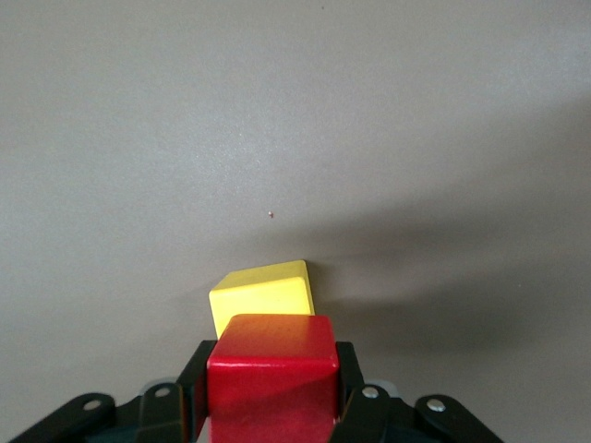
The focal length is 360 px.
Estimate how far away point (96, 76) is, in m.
0.216
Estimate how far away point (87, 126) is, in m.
0.219
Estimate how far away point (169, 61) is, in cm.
21.3
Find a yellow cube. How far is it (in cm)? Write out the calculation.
Position in the image: (260, 293)
Endpoints: (210, 308), (310, 283)
Size in the image = √((310 − 210)² + (308 − 283)²) = 103 px
Physical size ≈ 5.1 cm
Distance from the camera = focal length × physical size ÷ size in the image = 360 × 5.1 ÷ 103 = 17.8 cm
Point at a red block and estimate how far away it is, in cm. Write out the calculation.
Position in the image: (270, 370)
Endpoints: (206, 378), (343, 378)
Size in the image = 343 − 206 = 137 px
Physical size ≈ 5.0 cm
Distance from the camera = focal length × physical size ÷ size in the image = 360 × 5.0 ÷ 137 = 13.1 cm
